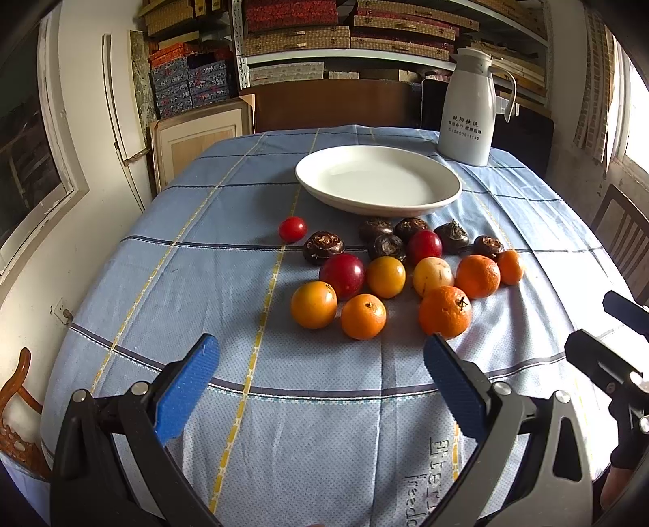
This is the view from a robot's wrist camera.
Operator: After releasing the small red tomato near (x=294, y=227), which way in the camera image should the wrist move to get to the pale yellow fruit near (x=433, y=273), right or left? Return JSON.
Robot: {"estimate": "right"}
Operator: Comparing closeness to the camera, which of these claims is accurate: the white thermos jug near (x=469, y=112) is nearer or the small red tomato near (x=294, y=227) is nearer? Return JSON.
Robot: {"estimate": "the small red tomato is nearer"}
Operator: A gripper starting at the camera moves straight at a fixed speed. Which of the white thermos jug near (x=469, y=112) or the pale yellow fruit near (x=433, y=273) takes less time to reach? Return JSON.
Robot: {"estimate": "the pale yellow fruit"}
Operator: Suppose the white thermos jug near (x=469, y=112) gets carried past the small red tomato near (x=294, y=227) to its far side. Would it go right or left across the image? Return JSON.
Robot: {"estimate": "left"}
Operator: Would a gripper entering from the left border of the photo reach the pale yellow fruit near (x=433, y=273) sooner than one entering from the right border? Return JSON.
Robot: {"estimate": "no"}
